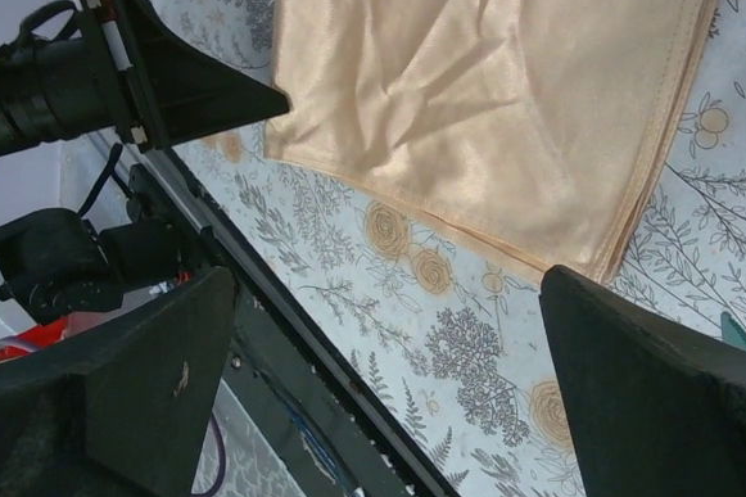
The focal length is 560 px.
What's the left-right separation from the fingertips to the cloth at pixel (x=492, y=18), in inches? 2.0 in to the right, approximately.
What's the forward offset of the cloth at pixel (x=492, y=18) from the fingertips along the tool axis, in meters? I'd say 0.162 m.
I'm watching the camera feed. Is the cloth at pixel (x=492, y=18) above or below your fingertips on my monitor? The cloth at pixel (x=492, y=18) appears above the fingertips in the picture.
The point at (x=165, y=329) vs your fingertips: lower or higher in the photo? The point at (x=165, y=329) is lower in the photo.
